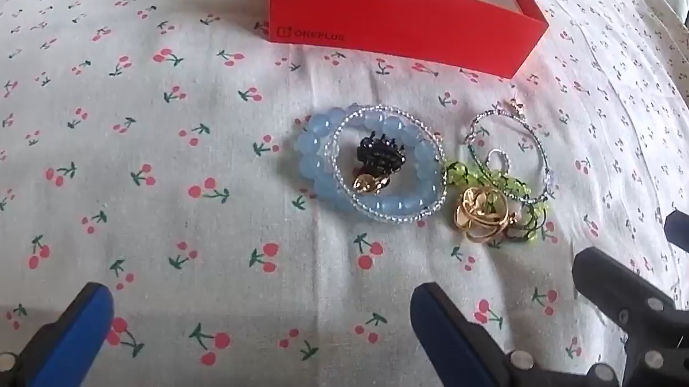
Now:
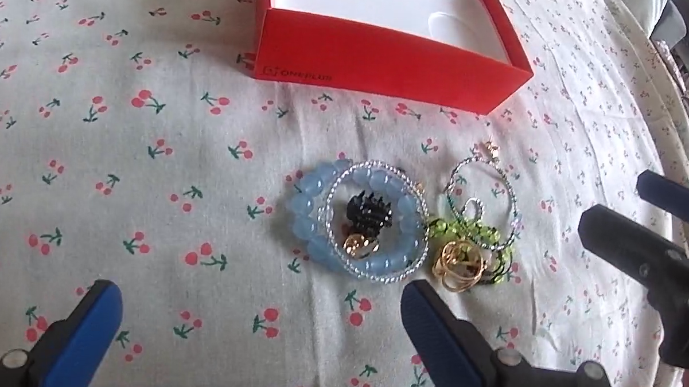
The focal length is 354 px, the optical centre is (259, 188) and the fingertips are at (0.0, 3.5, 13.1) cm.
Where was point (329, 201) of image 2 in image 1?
[336, 138]
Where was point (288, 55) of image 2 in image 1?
[298, 11]
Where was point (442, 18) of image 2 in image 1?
out of view
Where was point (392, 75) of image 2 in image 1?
[404, 30]
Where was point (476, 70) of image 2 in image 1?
[488, 21]
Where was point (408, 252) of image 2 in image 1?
[425, 197]
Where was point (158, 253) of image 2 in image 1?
[163, 185]
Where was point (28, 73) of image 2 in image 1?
[66, 44]
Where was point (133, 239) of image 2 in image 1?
[141, 172]
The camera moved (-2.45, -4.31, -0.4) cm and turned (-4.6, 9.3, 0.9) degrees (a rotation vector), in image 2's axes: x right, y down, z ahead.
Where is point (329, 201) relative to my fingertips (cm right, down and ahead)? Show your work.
Match in image 1: (336, 138)
Lens distortion: small
Corrected for the turn = (336, 138) rotated by (4.6, -9.3, -0.9) degrees = (277, 109)
Disparity in y = 109 - 201 = -92 px
Pixels from centre = 109 - 188 = -79 px
Depth = (focal length × move down - pixels from centre × move ahead) / disparity = (354 × (-4.31) - (-79) × (-0.4)) / (-92) = (-1525.74 - 31.6) / (-92) = -1557.34 / (-92) = 16.9 cm
Right of the camera = (x - centre x) × depth / focal length = (329 - 259) × 16.9 / 354 = 3.3 cm
Down from the camera = (y - centre y) × depth / focal length = (201 - 188) × 16.9 / 354 = 0.6 cm
Offset = (right, down, depth) - fingertips = (3.3, 0.6, 16.9) - (0.0, 3.5, 13.1) = (3.3, -2.9, 3.8) cm
Between the fingers? no
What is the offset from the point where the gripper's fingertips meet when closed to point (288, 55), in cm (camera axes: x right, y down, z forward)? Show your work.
Match in image 1: (298, 11)
Lens distortion: too large to triangulate
Depth by eye ≈ 17.9 cm
Right of the camera ≈ 1.6 cm
Down from the camera ≈ -7.0 cm
Offset = (right, down, depth) - fingertips = (1.6, -7.0, 17.9) - (0.0, 3.5, 13.1) = (1.6, -10.5, 4.8) cm
Between the fingers? no
